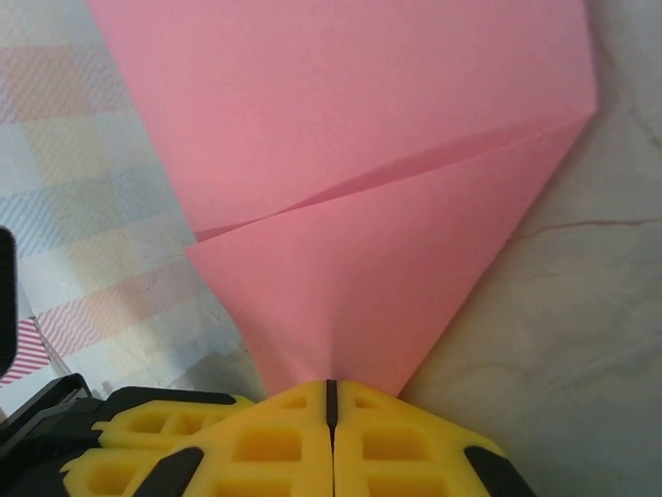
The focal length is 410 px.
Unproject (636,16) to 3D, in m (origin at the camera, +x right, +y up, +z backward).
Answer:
(0.031, 0.023, -0.040)

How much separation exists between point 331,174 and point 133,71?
0.244 feet

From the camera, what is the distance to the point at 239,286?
11.1 centimetres

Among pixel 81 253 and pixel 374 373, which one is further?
pixel 81 253

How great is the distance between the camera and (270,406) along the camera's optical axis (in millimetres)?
76

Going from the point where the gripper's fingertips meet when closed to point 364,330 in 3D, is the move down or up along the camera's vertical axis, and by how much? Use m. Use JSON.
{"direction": "up", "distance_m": 0.019}

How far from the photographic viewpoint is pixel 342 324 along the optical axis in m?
0.085

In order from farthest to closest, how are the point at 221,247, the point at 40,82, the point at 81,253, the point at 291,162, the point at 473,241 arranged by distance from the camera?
1. the point at 81,253
2. the point at 40,82
3. the point at 221,247
4. the point at 291,162
5. the point at 473,241

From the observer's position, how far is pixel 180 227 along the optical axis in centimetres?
12.8

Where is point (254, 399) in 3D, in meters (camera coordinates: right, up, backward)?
(-0.024, -0.050, -0.135)

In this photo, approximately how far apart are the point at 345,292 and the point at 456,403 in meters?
0.029

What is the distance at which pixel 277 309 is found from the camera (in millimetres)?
101

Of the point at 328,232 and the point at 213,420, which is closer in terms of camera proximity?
the point at 328,232

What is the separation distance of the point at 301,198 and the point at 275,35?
1.17 inches

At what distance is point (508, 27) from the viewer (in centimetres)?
4.7

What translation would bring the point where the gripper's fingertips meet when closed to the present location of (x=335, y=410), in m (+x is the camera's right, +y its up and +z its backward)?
(0.000, 0.006, 0.018)

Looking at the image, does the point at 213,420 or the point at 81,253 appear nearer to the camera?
the point at 213,420

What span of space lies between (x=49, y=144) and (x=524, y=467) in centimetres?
23.5

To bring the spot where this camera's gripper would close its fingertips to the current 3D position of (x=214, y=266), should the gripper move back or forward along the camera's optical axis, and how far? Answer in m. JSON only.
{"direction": "forward", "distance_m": 0.024}

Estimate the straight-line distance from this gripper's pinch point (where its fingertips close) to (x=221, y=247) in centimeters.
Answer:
4.9

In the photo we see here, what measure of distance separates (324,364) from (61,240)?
24.0 cm

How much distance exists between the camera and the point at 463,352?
6.9 cm

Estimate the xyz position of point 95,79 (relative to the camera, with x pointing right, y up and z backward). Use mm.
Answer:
(-77, 57, -134)

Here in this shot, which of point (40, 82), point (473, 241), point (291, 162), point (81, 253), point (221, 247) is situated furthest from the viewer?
point (81, 253)

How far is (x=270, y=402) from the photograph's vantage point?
0.078 m

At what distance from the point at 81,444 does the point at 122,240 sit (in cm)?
8.8

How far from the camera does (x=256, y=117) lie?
8.3 cm
